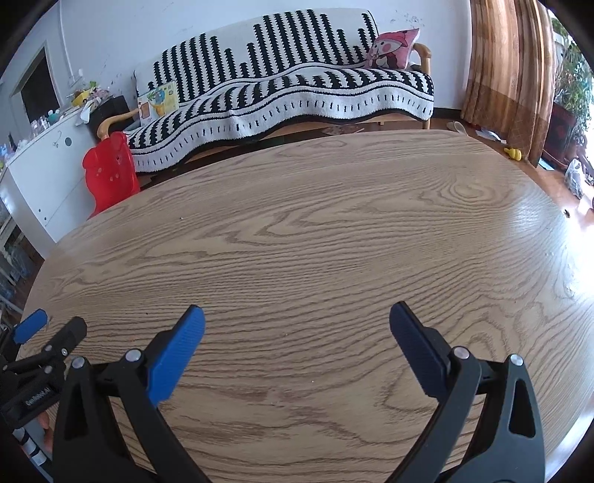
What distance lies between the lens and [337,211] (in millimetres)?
237

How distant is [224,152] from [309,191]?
31.32 inches

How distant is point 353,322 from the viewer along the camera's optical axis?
0.156 meters

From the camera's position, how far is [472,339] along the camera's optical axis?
124 mm

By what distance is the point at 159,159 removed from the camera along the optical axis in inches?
32.52

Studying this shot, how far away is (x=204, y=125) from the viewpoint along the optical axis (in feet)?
2.538

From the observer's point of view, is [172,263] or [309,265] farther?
[172,263]

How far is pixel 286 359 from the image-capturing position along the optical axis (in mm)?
146

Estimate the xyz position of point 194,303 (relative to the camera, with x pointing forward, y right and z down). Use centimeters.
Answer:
(18.8, -9.5, 5.4)

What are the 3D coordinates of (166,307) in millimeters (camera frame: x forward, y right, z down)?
(189, -128, 62)

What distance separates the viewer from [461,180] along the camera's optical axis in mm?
244

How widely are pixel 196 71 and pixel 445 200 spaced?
4.841 feet

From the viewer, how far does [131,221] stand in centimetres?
31.3

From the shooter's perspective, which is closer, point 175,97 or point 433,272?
point 433,272

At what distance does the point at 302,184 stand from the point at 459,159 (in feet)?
0.852

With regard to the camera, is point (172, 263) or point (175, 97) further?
point (175, 97)

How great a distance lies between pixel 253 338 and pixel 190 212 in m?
0.206

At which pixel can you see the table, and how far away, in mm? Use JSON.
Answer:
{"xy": [316, 230], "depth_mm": 223}
